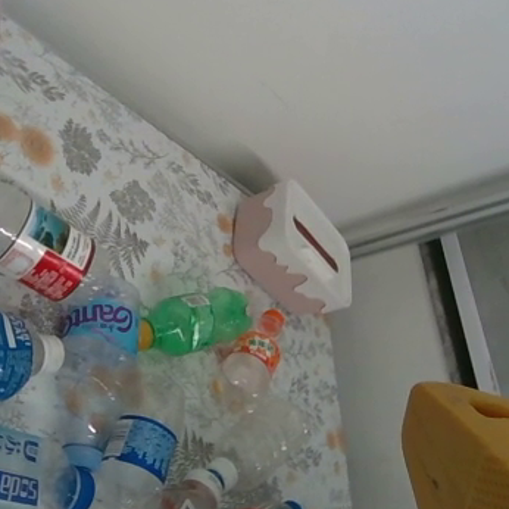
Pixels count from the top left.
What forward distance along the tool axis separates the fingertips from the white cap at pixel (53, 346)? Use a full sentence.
Ignoring sideways offset, the white cap at pixel (53, 346) is ahead of the fingertips along the gripper's axis by 28.5cm.
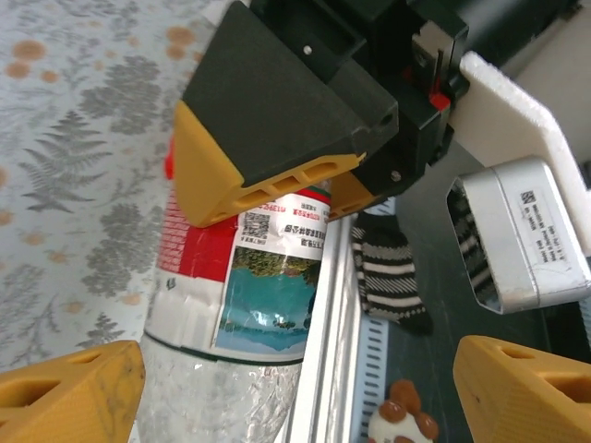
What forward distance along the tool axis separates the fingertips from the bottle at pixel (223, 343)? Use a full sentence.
Ignoring sideways offset, the bottle at pixel (223, 343) is ahead of the fingertips along the gripper's axis by 2.3cm.
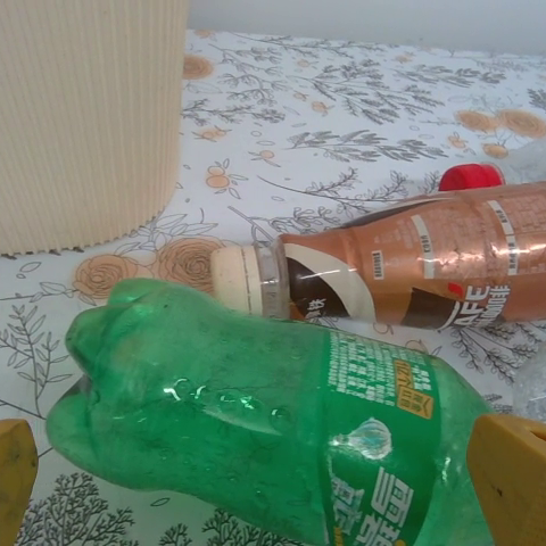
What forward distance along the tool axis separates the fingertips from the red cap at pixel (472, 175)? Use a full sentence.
Ignoring sideways offset, the red cap at pixel (472, 175) is ahead of the fingertips along the gripper's axis by 15.4cm.
